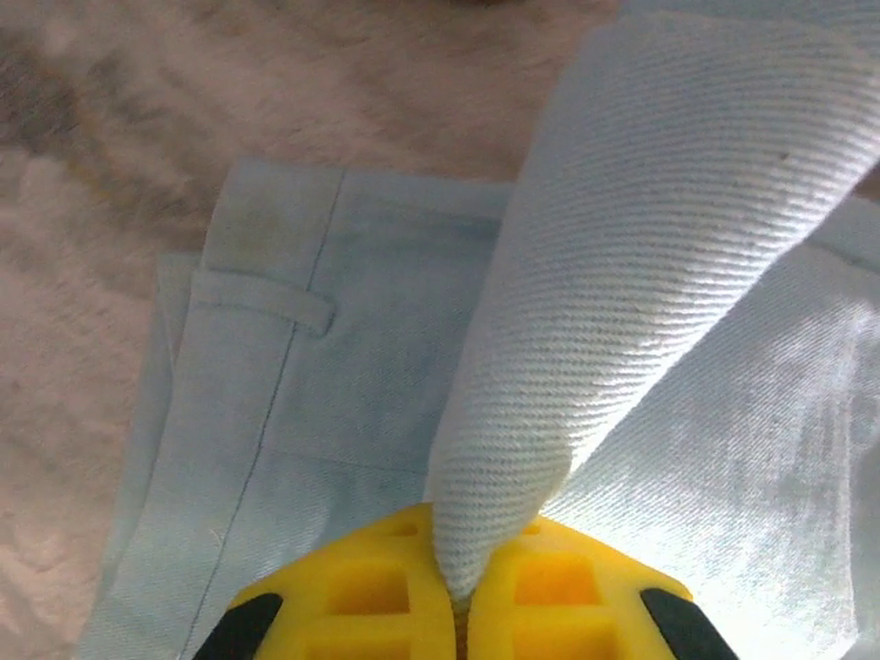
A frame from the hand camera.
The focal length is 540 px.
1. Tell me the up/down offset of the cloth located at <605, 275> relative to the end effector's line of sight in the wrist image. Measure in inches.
Up by 1.9 inches.
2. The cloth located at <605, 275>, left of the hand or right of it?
Right.
